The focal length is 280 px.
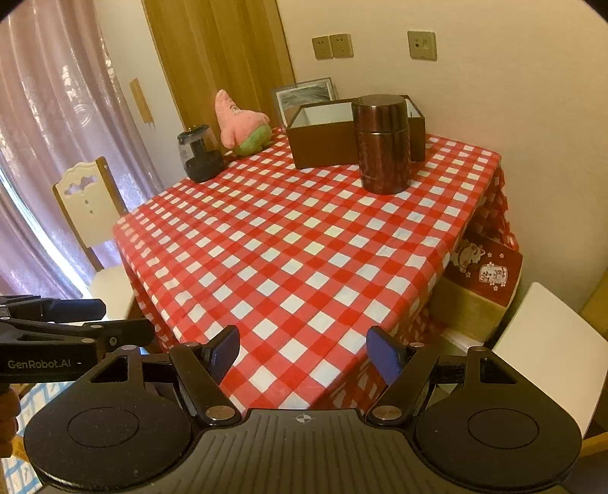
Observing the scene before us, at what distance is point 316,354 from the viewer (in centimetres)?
33.7

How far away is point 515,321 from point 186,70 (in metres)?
1.236

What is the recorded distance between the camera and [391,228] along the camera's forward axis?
486 millimetres

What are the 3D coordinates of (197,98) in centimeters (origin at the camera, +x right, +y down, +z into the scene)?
(-34.3, -53.3, 77.9)

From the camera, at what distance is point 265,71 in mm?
897

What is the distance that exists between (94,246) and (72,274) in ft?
1.430

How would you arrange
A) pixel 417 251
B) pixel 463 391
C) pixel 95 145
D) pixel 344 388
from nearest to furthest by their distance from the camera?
pixel 463 391 < pixel 344 388 < pixel 417 251 < pixel 95 145

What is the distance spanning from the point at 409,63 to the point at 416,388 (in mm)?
897

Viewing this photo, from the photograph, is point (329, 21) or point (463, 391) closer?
point (463, 391)

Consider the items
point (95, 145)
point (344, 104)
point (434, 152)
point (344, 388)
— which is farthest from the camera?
point (95, 145)

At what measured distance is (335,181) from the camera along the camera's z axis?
2.111 ft

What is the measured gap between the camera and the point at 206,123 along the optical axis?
842 millimetres

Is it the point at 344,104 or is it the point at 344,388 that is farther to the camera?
the point at 344,104

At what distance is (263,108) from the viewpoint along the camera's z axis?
97.2cm

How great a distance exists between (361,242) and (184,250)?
1.178 ft

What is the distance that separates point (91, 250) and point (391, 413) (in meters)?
1.578

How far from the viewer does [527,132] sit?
523mm

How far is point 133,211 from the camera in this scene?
0.782 m

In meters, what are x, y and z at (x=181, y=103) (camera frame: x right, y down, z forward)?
(-0.388, -0.503, 0.749)

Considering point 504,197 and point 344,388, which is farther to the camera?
point 504,197

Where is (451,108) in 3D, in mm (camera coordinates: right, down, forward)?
(434, -443, 660)

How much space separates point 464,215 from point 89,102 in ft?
5.701

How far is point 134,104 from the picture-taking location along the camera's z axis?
1112mm
